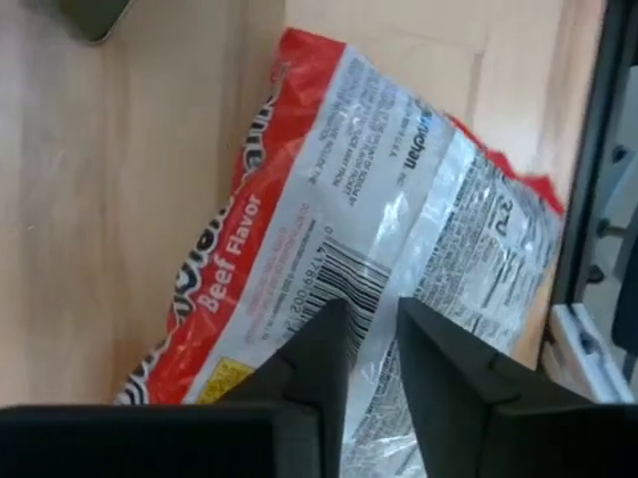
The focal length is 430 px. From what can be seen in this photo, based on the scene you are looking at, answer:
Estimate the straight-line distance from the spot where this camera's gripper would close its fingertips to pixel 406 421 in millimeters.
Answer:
30

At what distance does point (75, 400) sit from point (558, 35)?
0.21 m

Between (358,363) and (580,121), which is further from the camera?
(580,121)

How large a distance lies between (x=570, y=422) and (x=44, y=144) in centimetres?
12.6

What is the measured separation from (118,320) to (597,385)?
6.98 inches

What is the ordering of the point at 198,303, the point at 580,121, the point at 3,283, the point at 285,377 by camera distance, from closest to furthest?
the point at 285,377 < the point at 198,303 < the point at 3,283 < the point at 580,121

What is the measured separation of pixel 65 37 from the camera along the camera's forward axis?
4.29 inches

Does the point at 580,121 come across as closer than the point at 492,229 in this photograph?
No

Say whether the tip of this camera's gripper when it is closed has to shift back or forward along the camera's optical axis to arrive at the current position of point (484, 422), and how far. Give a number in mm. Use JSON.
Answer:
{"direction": "back", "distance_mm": 51}

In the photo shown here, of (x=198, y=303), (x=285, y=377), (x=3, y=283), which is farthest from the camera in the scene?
(x=3, y=283)

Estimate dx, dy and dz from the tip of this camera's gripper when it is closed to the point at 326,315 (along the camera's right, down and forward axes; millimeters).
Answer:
(-14, -4, -16)

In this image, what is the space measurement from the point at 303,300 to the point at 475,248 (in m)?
0.05

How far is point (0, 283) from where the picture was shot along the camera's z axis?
0.12 m

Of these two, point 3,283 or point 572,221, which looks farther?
point 572,221

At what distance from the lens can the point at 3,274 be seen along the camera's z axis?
0.12 m

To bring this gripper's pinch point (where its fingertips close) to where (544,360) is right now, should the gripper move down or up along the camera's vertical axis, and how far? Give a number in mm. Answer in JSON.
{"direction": "down", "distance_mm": 34}

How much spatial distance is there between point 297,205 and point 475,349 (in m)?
0.05

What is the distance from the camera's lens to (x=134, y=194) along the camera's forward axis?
0.12m

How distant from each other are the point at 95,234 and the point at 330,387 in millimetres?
87

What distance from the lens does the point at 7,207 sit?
11.2 centimetres

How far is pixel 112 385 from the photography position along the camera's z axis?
0.13 meters

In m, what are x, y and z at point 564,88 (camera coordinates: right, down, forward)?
(0.096, -0.059, 0.163)

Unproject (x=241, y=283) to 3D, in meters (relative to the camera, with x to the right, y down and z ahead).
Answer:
(-0.017, 0.010, 0.093)

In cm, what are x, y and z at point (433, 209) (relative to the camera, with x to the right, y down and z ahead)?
(2.8, -0.7, 10.2)

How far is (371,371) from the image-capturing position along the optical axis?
0.10m

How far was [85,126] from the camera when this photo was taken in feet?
0.37

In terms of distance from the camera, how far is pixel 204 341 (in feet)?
0.30
